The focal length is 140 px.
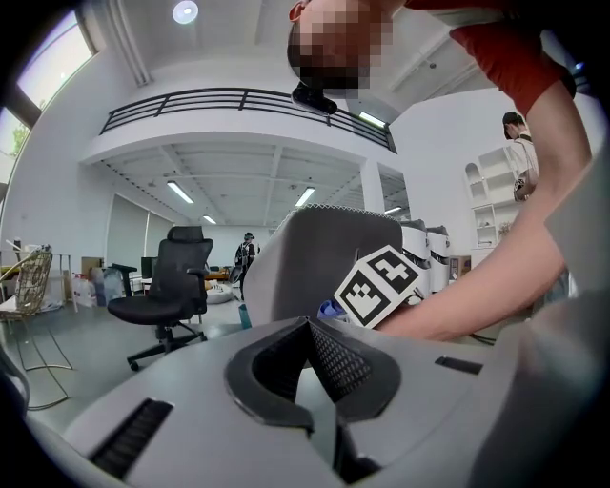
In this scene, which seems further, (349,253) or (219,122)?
(219,122)

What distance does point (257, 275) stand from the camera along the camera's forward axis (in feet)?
0.915

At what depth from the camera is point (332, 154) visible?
213.8 cm

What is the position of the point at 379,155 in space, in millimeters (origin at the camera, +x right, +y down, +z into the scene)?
(1408, -1683, 2288)

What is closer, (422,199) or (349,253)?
(349,253)

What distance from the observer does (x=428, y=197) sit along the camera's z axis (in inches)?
80.94

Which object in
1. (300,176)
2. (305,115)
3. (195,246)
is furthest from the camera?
(300,176)

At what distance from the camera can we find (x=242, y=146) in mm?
2081

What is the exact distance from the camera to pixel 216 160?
2.342 meters

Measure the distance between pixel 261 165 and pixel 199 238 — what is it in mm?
2211

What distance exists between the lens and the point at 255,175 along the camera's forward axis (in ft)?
9.810

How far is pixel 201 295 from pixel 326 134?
101.50 inches

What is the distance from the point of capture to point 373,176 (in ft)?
7.152

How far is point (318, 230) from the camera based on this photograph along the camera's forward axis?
24.9cm

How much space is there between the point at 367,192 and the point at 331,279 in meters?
2.440

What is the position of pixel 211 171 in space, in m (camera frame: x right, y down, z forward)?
(-2.065, -1.629, 2.643)

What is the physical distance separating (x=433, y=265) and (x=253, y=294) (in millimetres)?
2114
